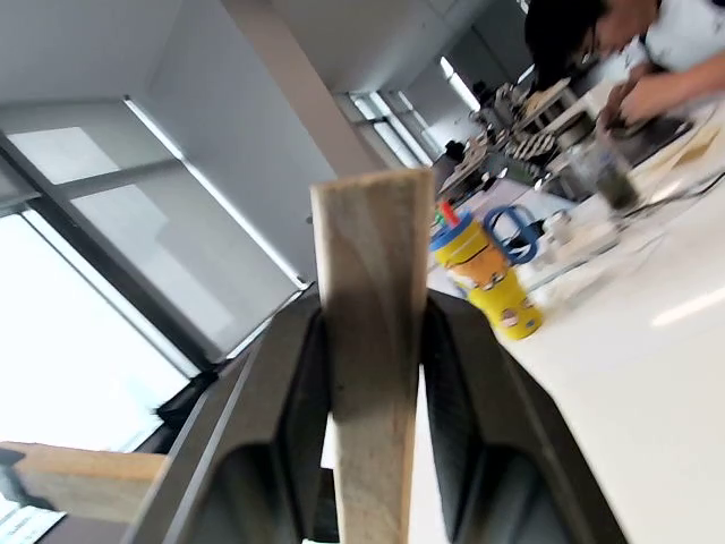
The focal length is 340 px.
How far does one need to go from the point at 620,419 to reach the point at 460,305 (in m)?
0.354

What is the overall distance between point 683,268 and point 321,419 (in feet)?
1.748

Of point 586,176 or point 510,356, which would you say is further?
point 586,176

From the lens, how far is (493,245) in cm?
51.8

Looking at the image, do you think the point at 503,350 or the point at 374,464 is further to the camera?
the point at 374,464

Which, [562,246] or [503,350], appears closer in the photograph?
[503,350]

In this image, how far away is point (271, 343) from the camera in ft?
0.226

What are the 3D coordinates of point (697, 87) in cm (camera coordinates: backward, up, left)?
(-70.6, 42.2, -68.9)

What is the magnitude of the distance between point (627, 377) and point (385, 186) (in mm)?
412

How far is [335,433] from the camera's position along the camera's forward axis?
0.093 metres

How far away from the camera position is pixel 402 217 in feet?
0.236

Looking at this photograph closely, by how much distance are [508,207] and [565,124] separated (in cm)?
24.5

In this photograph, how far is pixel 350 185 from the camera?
0.071m

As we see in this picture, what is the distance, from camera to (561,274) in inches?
23.22

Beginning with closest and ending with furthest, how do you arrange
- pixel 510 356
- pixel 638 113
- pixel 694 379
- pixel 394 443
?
pixel 510 356, pixel 394 443, pixel 694 379, pixel 638 113

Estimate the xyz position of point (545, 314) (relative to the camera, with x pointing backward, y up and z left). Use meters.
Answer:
(-0.565, -0.042, -0.288)

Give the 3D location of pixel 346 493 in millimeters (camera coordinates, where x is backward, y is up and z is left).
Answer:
(-100, -59, 7)

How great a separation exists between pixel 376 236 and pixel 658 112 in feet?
3.497

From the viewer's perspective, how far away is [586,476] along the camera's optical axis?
50 mm

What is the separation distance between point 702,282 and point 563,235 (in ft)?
0.840

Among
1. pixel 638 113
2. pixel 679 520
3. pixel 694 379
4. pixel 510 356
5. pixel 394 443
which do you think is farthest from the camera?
pixel 638 113

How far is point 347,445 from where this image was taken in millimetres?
94

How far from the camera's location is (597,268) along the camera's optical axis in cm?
54.9
